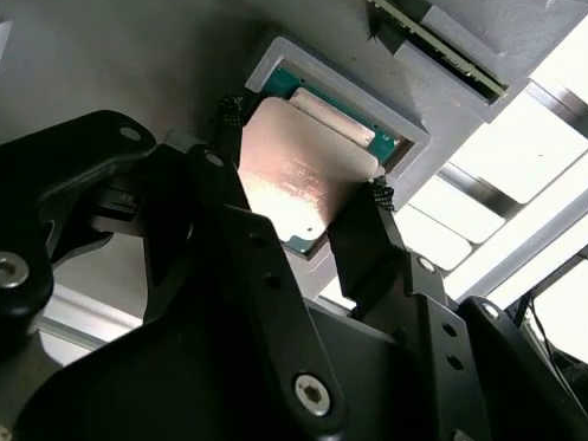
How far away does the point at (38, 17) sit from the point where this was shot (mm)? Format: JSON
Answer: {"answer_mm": 130}
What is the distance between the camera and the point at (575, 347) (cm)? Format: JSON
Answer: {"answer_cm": 136.5}
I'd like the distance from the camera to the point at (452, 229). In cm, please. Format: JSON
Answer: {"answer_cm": 19.3}
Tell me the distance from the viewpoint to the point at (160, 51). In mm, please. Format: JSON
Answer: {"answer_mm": 138}
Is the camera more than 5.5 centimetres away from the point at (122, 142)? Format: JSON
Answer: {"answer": true}
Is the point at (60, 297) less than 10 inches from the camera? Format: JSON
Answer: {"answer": true}
